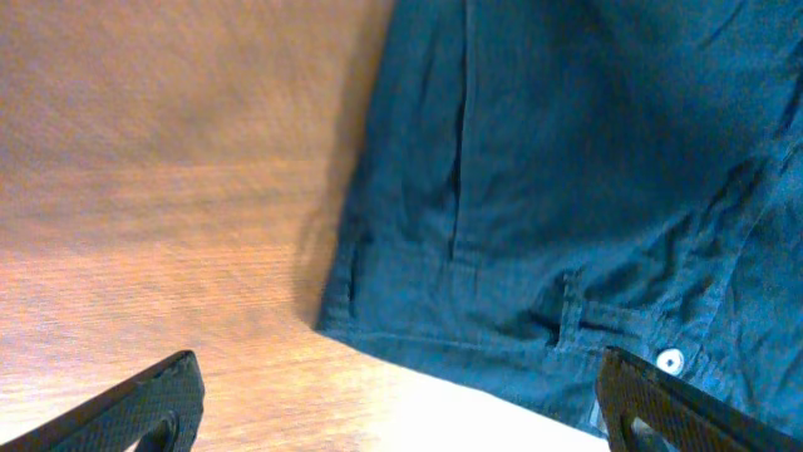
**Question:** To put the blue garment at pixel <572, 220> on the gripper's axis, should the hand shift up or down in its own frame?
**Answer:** down

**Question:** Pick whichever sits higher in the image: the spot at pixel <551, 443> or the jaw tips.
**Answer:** the jaw tips

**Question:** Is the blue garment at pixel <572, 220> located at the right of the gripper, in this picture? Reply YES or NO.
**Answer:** YES

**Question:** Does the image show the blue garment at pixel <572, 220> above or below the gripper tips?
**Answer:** above

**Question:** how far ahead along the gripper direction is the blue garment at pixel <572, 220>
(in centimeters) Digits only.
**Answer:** 14.6

